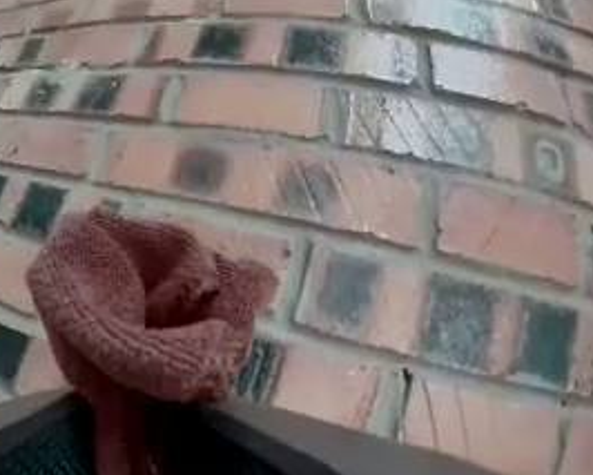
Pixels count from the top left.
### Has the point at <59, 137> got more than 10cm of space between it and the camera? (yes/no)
Yes

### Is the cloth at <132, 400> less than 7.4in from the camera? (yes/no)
Yes

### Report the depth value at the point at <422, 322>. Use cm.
Roughly 21.9cm.

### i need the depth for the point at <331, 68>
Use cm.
Close to 26.6cm.

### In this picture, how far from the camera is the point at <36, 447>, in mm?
Depth: 53mm.

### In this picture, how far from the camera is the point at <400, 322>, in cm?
Roughly 21.8cm.

